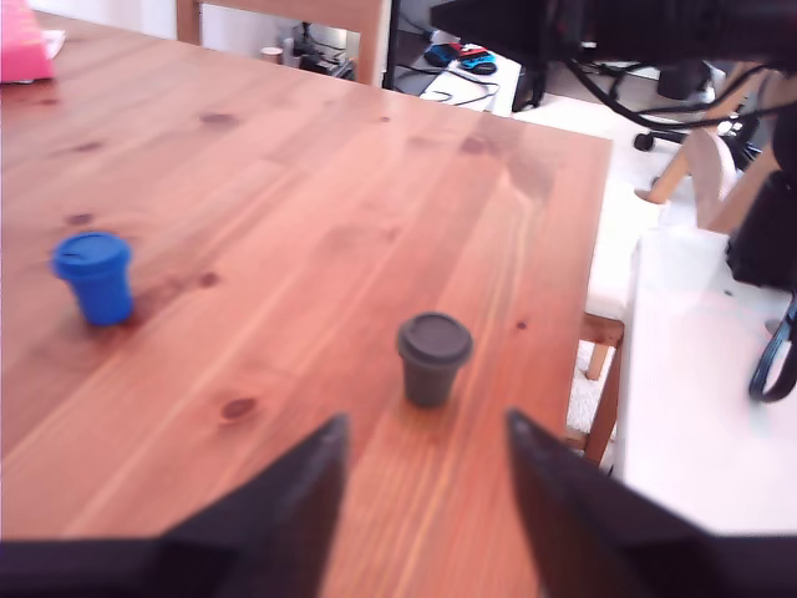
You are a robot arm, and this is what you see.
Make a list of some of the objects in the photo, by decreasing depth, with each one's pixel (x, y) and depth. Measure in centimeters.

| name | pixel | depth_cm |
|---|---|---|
| white table | [507, 74] | 178.5 |
| blue game controller | [486, 64] | 171.7 |
| pink box | [23, 55] | 50.3 |
| blue cup | [94, 264] | 27.6 |
| white table | [693, 440] | 26.4 |
| dark gray cup | [432, 346] | 25.4 |

